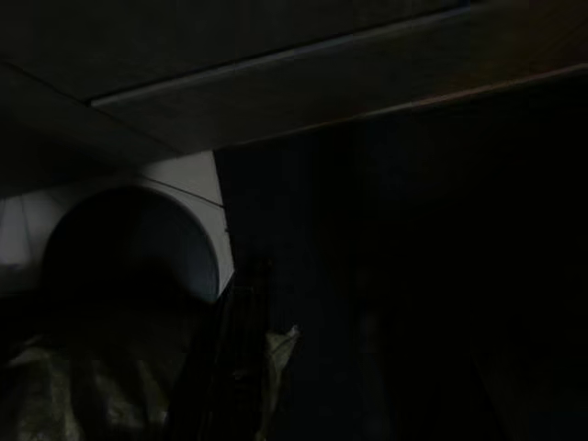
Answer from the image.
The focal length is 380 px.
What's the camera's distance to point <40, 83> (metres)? about 0.281 metres
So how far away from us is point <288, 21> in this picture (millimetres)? about 276 millimetres
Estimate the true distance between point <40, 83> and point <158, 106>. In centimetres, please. about 10.0 centimetres
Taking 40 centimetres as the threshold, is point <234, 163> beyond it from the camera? yes
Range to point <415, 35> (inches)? about 13.4 inches
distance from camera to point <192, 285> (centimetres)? about 62.6 centimetres
